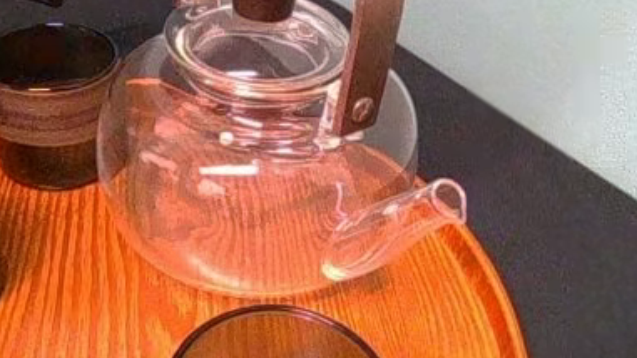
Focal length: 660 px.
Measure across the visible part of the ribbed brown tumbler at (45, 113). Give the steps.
Real span ~ 8.7 cm
Edges: (45, 24), (45, 188)
Span in the image = 188 - 24 = 164 px
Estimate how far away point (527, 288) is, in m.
0.30
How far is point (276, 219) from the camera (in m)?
0.25
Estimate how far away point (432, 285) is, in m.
0.30
